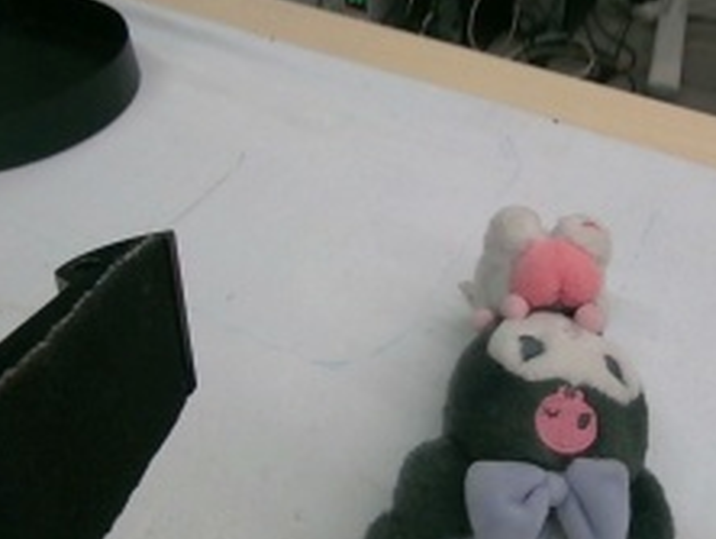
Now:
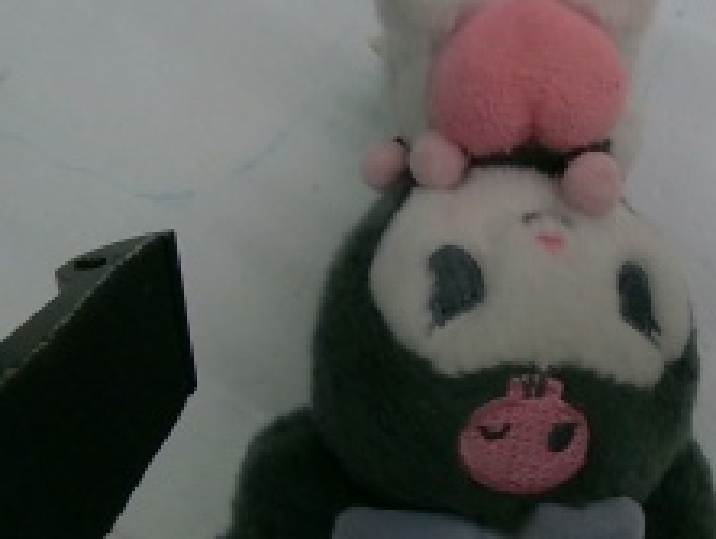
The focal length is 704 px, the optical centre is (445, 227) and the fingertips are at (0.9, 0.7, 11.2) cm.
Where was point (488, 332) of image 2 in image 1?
[548, 365]
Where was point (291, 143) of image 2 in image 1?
[407, 340]
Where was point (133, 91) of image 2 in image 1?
[311, 309]
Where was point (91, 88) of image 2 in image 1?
[285, 307]
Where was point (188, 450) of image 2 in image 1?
[335, 505]
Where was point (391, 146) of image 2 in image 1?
[486, 310]
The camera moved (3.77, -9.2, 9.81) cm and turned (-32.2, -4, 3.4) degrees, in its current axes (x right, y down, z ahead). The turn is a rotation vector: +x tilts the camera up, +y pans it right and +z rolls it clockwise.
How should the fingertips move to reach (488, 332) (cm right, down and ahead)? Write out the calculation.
Same point in image 1: (548, 365)
Lens distortion: small
With the camera's turn undone = (548, 365) rotated by (32.2, 4, -3.4) degrees = (603, -54)
Parallax in y = -54 - 332 = -386 px
Pixels from centre = -54 - 227 = -281 px
Depth = (focal length * move down - pixels from centre * move ahead) / parallax = (704 * (-9.2) - (-281) * 9.81) / (-386) = (-6476.8 - (-2756.61)) / (-386) = -3720.19 / (-386) = 9.6 cm
Right of the camera = (x - centre x) * depth / focal length = (488 - 445) * 9.6 / 704 = 0.6 cm
Down from the camera = (y - centre y) * depth / focal length = (332 - 227) * 9.6 / 704 = 1.4 cm
From the fingertips = (right, down, depth) - fingertips = (0.6, 1.4, 9.6) - (0.9, 0.7, 11.2) = (-0.3, 0.7, -1.6) cm
Between the fingers? yes
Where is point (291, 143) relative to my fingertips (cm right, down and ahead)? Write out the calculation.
Same point in image 1: (407, 340)
Lens distortion: small
With the camera's turn undone = (407, 340) rotated by (32.2, 4, -3.4) degrees = (451, -72)
Parallax in y = -72 - 143 = -215 px
Pixels from centre = -72 - 227 = -299 px
Depth = (focal length * move down - pixels from centre * move ahead) / parallax = (704 * (-9.2) - (-299) * 9.81) / (-215) = (-6476.8 - (-2933.19)) / (-215) = -3543.61 / (-215) = 16.5 cm
Right of the camera = (x - centre x) * depth / focal length = (291 - 445) * 16.5 / 704 = -3.6 cm
Down from the camera = (y - centre y) * depth / focal length = (143 - 227) * 16.5 / 704 = -2.0 cm
From the fingertips = (right, down, depth) - fingertips = (-3.6, -2.0, 16.5) - (0.9, 0.7, 11.2) = (-4.5, -2.7, 5.3) cm
Between the fingers? no
